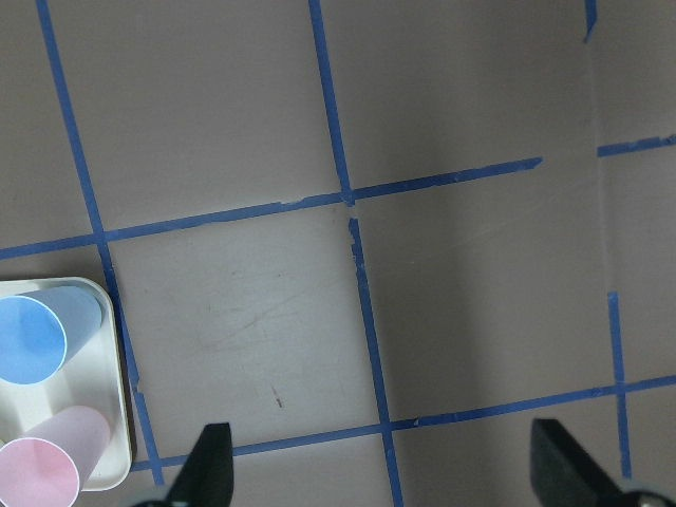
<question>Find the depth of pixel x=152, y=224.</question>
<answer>Depth: 466 mm.</answer>
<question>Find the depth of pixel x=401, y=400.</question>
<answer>Depth: 495 mm.</answer>
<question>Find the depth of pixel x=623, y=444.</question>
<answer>Depth: 503 mm.</answer>
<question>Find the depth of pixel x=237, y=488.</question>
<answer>Depth: 508 mm.</answer>
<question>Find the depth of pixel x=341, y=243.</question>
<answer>Depth: 469 mm.</answer>
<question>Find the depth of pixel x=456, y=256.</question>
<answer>Depth: 472 mm.</answer>
